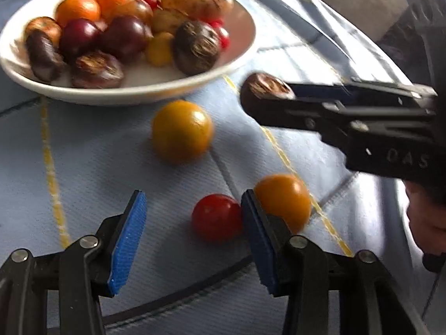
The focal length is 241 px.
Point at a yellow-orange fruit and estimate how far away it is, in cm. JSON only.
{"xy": [181, 130], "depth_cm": 13.4}
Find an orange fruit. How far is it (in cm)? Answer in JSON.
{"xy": [285, 198], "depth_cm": 11.1}
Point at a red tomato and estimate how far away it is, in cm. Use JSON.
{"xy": [217, 218], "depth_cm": 11.3}
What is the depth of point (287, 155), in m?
0.175
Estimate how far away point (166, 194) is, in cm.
14.2
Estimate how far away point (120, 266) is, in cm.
7.3
